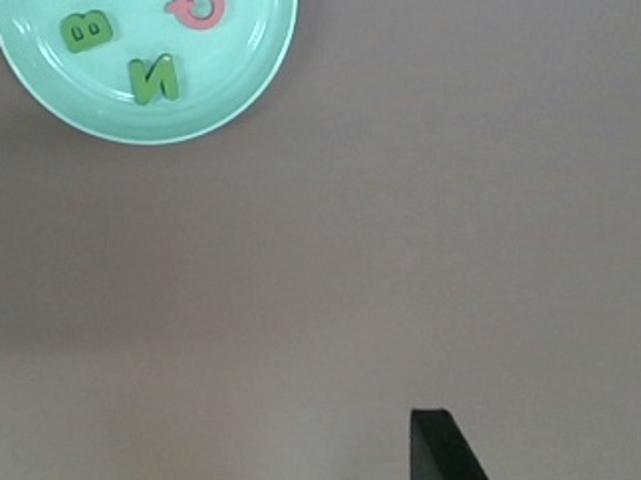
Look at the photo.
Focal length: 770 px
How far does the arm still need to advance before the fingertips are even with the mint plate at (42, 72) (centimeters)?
About 36.3 cm, forward only.

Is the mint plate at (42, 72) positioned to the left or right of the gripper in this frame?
left

